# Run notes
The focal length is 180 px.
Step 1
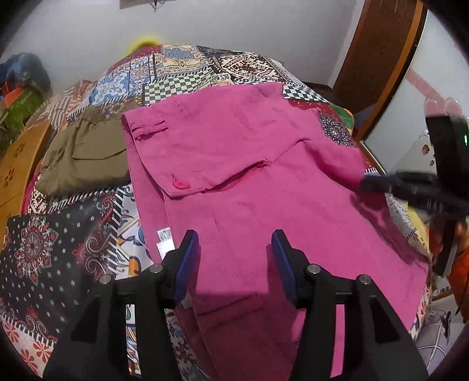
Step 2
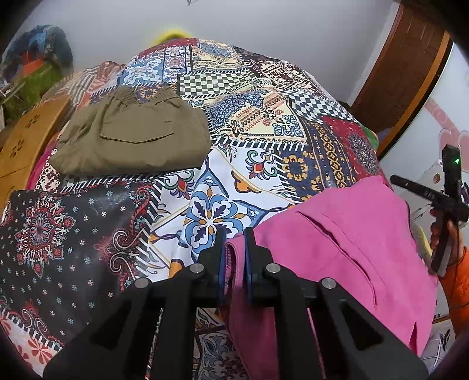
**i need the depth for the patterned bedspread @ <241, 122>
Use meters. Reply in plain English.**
Close to 0.249 m.

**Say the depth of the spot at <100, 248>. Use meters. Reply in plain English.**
It's about 0.125 m away.

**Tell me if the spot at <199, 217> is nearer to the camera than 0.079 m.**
no

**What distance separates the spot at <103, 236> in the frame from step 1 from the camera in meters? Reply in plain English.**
0.161 m or so.

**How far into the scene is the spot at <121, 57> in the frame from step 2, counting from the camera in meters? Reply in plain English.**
Somewhere near 0.890 m.

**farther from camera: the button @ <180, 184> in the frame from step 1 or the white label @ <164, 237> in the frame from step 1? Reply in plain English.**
My answer is the button.

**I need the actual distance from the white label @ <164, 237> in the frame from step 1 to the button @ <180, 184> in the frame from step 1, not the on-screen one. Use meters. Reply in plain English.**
Straight line: 0.056 m.

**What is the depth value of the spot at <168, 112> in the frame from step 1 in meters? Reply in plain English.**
That's 0.215 m.

